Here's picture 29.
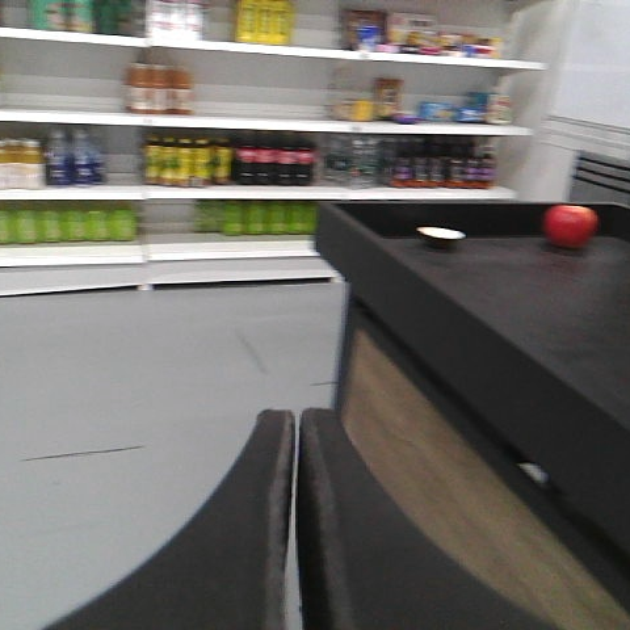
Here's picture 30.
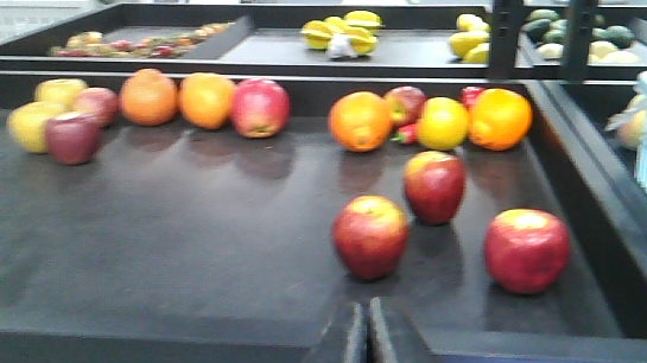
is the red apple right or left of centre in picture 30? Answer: Right.
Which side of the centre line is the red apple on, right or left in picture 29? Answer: Right.
